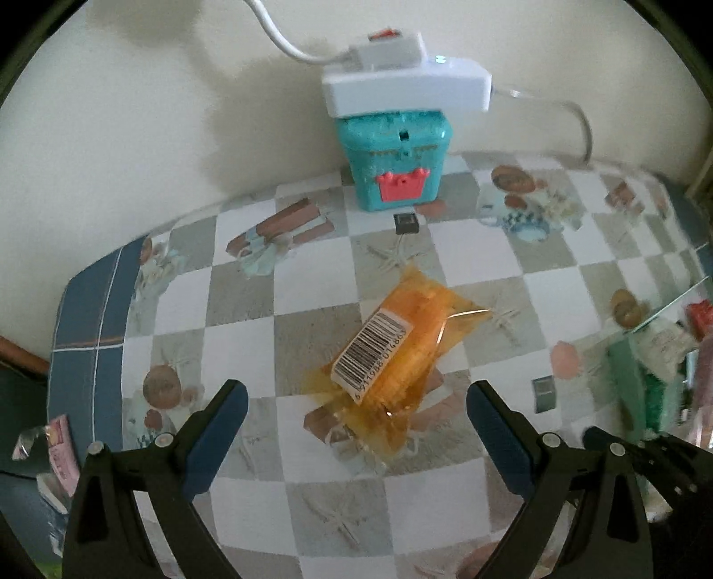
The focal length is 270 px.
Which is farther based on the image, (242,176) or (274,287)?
(242,176)

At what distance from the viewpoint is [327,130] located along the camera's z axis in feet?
0.707

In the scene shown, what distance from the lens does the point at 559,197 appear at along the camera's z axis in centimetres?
21.5

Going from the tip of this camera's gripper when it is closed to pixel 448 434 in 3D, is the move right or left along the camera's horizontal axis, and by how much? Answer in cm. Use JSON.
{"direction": "right", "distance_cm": 5.9}

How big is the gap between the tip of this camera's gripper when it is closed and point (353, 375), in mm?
13

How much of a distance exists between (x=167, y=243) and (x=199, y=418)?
0.262 metres

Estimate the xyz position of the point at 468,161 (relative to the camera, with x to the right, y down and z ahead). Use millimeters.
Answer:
(120, -154, 245)

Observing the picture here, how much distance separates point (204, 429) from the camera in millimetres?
71

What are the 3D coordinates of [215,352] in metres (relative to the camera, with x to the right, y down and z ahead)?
(-0.113, 0.037, 0.197)

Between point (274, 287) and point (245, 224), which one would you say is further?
point (245, 224)

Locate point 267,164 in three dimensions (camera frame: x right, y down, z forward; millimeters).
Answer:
(-88, -142, 238)

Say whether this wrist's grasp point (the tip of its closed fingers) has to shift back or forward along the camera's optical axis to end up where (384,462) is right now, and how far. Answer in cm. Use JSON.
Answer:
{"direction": "forward", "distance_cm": 2.2}

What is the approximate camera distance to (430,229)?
217 mm

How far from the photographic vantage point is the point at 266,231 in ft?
0.782

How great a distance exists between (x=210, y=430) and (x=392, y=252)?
17.9 centimetres

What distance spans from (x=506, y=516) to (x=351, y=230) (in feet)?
0.837

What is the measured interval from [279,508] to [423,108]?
0.952ft

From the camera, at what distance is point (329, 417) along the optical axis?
0.169 m

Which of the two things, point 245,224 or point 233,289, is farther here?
point 245,224

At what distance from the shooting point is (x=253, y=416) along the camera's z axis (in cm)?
17.4

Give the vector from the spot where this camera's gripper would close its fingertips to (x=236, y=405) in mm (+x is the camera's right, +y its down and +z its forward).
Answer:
(-46, 4, -37)

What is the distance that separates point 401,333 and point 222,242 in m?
0.198

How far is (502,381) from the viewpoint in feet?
0.531

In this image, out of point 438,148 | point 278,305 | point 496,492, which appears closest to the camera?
point 496,492

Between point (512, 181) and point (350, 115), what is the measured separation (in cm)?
18.3

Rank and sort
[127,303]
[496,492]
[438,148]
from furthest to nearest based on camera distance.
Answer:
1. [127,303]
2. [438,148]
3. [496,492]

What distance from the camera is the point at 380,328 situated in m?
0.149
